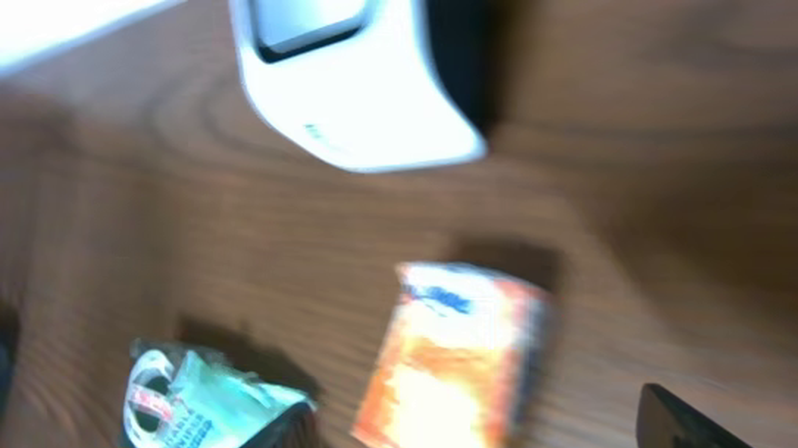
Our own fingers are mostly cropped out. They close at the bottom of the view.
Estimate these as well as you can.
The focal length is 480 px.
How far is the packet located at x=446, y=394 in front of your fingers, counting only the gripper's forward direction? 5.3 cm.
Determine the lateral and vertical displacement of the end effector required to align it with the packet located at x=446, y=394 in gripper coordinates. Left 0.7 cm, down 3.4 cm.
